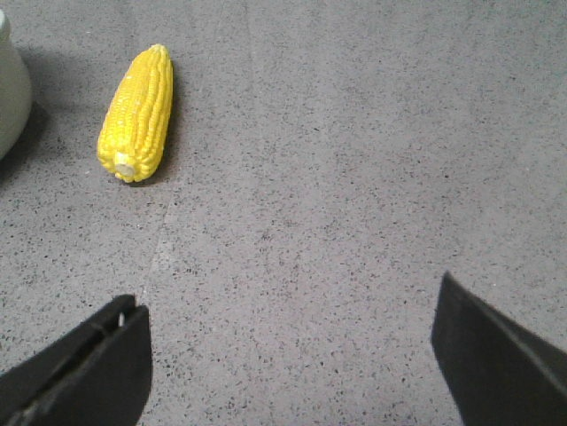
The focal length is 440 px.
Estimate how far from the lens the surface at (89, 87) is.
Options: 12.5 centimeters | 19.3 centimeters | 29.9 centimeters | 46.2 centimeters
46.2 centimeters
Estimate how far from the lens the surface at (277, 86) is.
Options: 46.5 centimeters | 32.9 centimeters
46.5 centimeters
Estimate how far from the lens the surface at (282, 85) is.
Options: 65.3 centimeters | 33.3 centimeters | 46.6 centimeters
46.6 centimeters
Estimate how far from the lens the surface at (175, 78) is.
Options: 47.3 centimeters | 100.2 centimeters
47.3 centimeters
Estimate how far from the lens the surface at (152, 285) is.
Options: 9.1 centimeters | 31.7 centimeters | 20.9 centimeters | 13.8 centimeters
31.7 centimeters
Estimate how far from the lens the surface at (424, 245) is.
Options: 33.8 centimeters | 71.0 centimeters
33.8 centimeters
